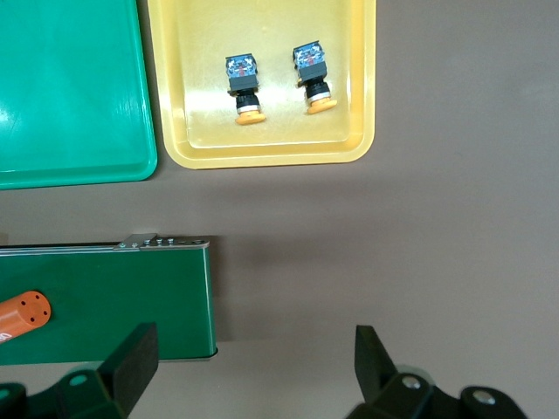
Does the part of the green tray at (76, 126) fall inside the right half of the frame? No
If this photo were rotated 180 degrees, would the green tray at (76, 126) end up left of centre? No
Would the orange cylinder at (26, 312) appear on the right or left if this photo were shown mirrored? Right
